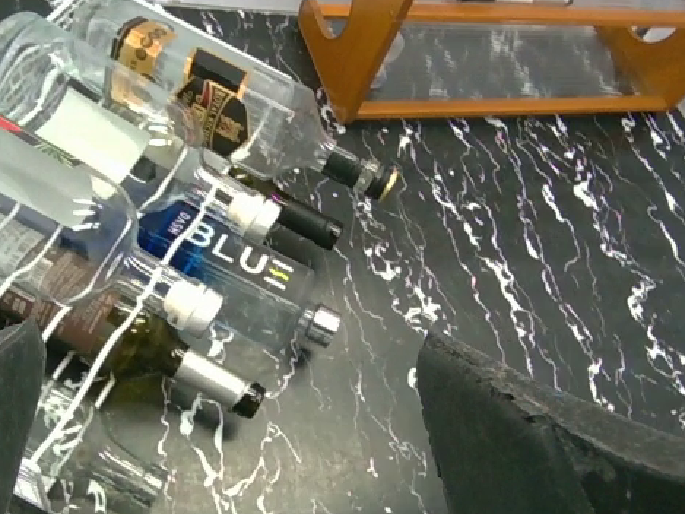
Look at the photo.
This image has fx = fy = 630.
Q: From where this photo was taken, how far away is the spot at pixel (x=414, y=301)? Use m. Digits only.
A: 0.646
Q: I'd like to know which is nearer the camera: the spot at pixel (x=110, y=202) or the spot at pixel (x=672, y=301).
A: spot at pixel (x=110, y=202)
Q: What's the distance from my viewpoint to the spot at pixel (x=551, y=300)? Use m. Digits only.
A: 0.707
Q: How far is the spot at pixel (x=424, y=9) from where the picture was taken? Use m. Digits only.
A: 0.626
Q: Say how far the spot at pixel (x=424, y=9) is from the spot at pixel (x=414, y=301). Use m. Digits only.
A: 0.283
